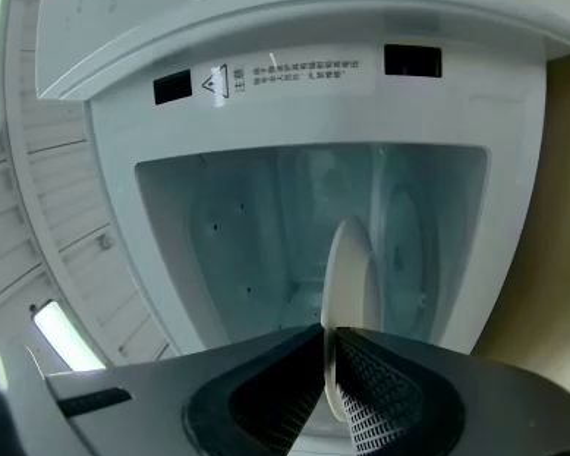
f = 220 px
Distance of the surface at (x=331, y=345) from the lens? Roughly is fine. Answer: The camera is 106 mm from the surface at (x=331, y=345).
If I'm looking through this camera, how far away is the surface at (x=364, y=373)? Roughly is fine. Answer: It's roughly 82 mm from the lens.
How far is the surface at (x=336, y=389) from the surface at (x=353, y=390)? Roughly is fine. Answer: Approximately 18 mm.
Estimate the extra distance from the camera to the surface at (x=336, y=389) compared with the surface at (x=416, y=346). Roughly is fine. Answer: Approximately 30 mm.
